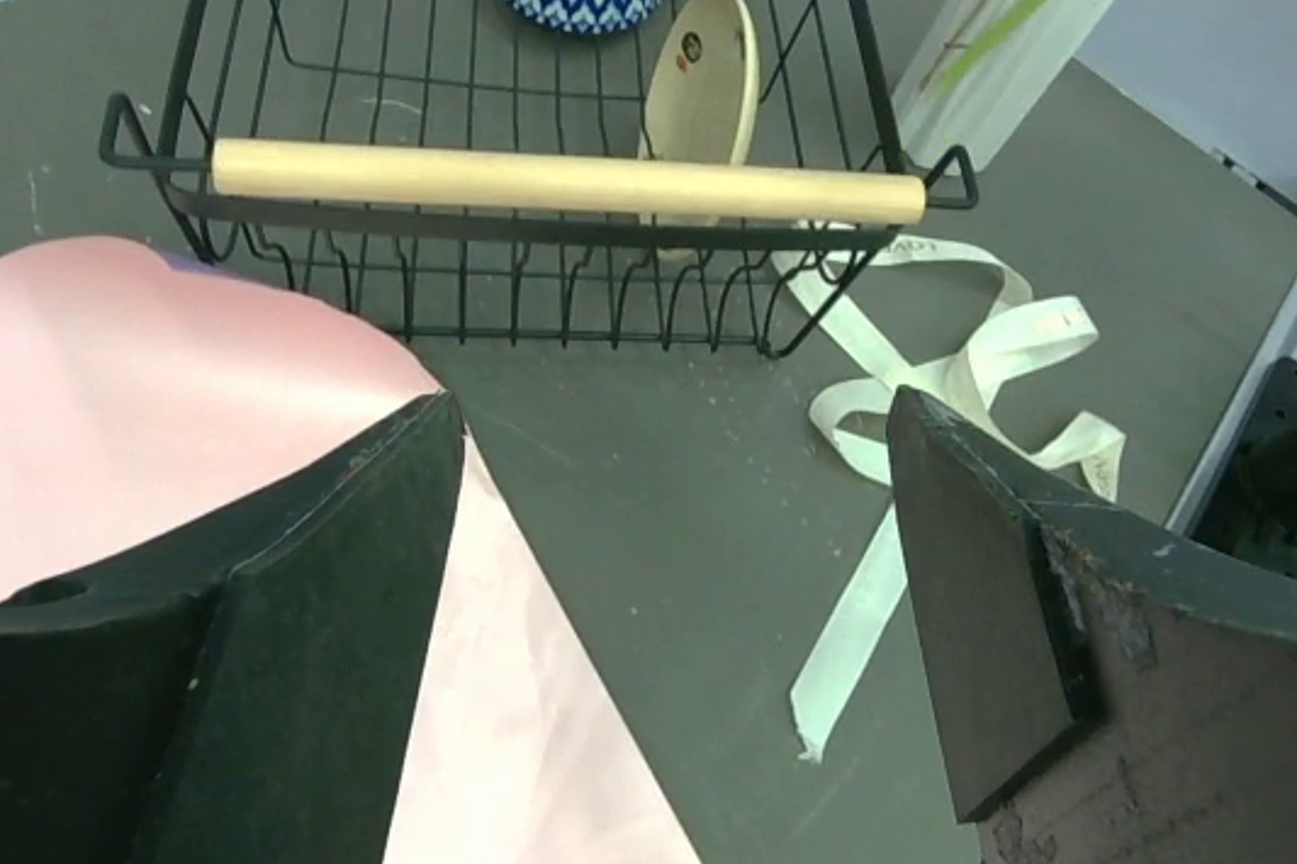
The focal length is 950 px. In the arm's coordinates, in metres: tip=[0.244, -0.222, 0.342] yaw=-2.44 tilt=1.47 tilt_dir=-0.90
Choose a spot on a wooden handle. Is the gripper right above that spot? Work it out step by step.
Wooden handle: pixel (324, 171)
Spot straight below the gripper: (533, 744)
Error right in the picture ≈ -0.093 m
Error up in the picture ≈ 0.140 m
Picture right, in the arm's axes = (cos(yaw), sin(yaw)) = (cos(-2.44), sin(-2.44)) = (-0.764, -0.645)
Picture up, in the arm's axes = (-sin(yaw), cos(yaw)) = (0.645, -0.764)
Move = error right * picture right + error up * picture up = -0.093 * (-0.764, -0.645) + 0.140 * (0.645, -0.764) = (0.161, -0.047) m
Goal = tip + move = (0.244, -0.222) + (0.161, -0.047) = (0.405, -0.269) m
Distance to move = sqrt(0.161^2 + (-0.047)^2) = 0.168 m
Lined up (within 0.02 m)? 0.168 >= 0.02, so no
